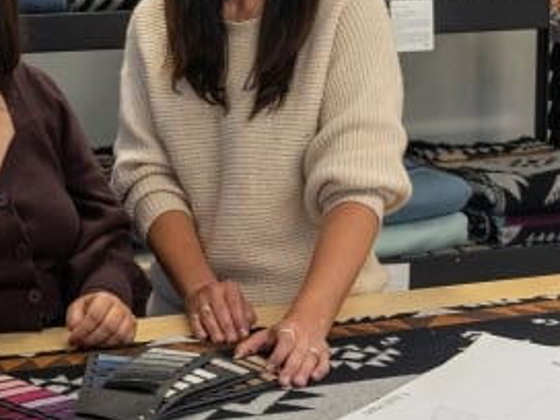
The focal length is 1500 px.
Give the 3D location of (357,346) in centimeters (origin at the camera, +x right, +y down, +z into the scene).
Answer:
(7, 12, 130)

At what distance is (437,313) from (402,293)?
104 millimetres

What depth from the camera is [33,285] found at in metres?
1.56

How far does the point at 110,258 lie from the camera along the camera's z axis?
5.32ft

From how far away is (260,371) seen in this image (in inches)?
48.1

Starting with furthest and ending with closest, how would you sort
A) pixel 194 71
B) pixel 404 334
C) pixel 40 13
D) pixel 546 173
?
pixel 546 173, pixel 40 13, pixel 194 71, pixel 404 334

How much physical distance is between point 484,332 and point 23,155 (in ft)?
1.78

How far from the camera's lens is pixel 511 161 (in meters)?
2.64

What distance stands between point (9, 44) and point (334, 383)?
24.8 inches

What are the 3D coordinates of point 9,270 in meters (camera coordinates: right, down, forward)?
(-0.27, 0.06, 1.54)

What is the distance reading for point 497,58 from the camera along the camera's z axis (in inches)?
117

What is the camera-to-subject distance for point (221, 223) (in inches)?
68.8

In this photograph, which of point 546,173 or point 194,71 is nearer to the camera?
point 194,71

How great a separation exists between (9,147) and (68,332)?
0.29m

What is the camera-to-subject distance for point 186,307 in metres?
1.65

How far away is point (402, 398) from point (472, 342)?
18 centimetres

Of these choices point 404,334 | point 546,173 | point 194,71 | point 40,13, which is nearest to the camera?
point 404,334

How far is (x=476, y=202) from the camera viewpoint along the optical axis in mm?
2484

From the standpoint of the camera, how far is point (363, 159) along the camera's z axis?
1.66 m

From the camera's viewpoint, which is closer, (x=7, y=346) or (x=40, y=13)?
(x=7, y=346)

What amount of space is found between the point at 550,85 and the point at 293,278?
1.37m

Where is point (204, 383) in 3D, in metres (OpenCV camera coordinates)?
(-0.06, 0.13, 1.17)
